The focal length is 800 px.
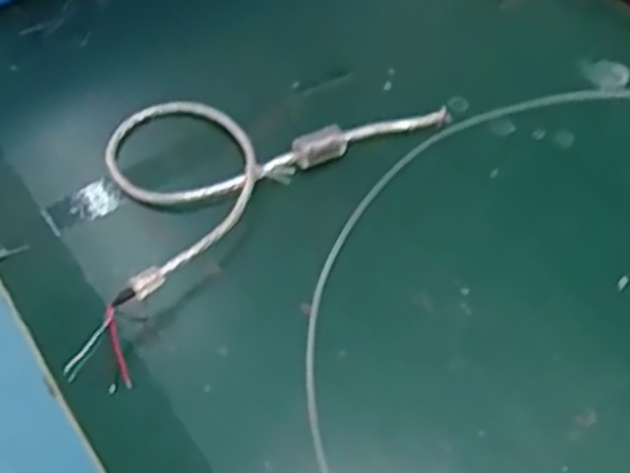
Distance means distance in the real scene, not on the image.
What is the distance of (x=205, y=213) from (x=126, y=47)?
0.162m

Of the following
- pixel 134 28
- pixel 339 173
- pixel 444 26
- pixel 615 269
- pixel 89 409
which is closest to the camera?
pixel 89 409

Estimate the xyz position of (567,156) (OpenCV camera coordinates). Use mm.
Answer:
(135, -43, 433)

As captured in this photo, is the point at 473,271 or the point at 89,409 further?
the point at 473,271

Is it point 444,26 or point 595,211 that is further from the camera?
point 444,26

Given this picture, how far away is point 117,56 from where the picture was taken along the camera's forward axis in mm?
512

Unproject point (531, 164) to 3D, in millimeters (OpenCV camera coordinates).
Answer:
(114, -38, 429)

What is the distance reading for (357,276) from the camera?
38.9 cm

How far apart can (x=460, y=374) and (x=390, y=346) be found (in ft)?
0.110

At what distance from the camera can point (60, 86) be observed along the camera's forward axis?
0.496m

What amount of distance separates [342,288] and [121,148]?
150 mm

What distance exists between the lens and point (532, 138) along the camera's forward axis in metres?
0.441

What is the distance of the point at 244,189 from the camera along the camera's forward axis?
1.337 ft

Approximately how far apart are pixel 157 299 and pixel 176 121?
0.110m

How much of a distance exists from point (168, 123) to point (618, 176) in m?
0.242

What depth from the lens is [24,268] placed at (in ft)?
1.308

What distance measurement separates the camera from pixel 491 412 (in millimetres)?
345

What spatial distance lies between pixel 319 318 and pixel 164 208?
0.102 metres

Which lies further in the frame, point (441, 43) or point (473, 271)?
point (441, 43)

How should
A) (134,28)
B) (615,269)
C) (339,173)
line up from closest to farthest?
(615,269), (339,173), (134,28)

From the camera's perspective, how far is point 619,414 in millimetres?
342

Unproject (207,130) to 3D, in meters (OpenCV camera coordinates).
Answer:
(-0.059, -0.058, 0.443)

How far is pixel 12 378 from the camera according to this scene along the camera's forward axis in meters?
2.151
